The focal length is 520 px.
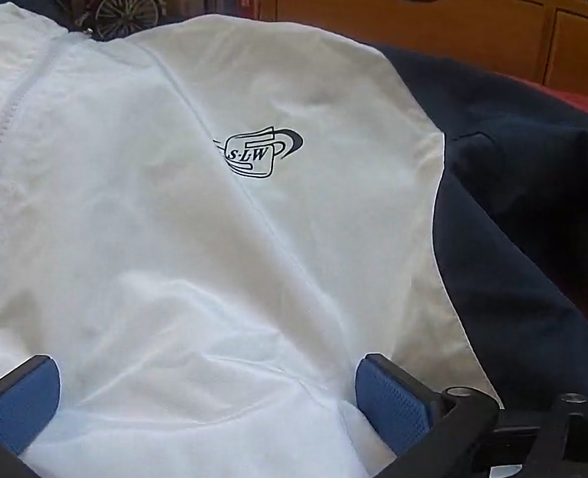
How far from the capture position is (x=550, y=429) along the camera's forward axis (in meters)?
0.077

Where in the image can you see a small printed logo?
[256,150]

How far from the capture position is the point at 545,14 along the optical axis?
374 millimetres

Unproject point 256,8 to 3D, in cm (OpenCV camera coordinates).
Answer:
(-2.8, -20.1, 42.1)

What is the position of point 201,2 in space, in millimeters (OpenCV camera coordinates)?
(-82, -227, 455)

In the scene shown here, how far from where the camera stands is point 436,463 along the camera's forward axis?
0.071 m

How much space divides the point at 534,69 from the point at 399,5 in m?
0.129

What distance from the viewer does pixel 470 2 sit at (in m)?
0.384

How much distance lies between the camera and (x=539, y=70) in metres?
0.401

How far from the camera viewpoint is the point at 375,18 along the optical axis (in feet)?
1.328

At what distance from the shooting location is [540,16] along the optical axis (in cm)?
37.6

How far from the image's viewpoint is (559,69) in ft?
1.293
